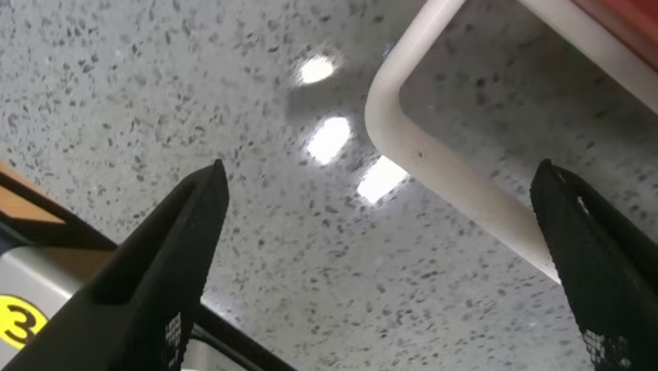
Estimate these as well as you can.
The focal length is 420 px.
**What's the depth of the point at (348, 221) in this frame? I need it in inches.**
~6.8 in.

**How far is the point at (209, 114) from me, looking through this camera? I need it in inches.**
~6.5 in.

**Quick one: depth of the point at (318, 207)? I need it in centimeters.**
~17.2 cm.

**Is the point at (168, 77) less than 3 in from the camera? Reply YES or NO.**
NO.

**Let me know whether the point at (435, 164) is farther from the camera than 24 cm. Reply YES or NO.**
NO.

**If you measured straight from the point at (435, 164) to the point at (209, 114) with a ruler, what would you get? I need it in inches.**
~3.5 in.

